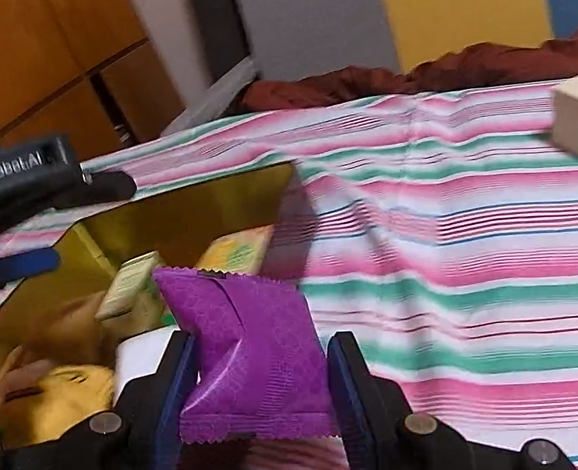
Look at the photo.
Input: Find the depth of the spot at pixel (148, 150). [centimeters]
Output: 68.2 centimeters.
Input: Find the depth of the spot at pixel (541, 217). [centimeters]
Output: 24.6 centimeters.
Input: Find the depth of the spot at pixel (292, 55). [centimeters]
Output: 102.1 centimeters.
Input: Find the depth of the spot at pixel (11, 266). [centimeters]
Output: 22.8 centimeters.
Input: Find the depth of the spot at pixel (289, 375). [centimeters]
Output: 10.9 centimeters.
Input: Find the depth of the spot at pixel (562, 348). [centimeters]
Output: 17.2 centimeters.
